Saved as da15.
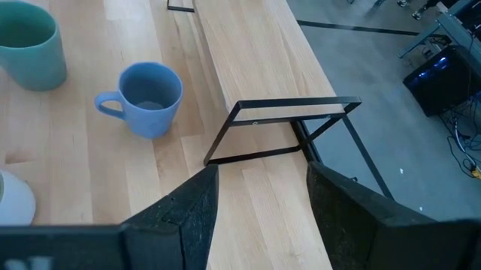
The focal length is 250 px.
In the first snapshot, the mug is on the left.
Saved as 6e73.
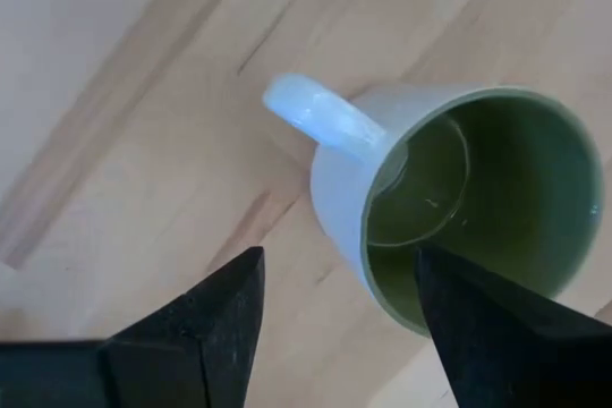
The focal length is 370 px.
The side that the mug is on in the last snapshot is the right.
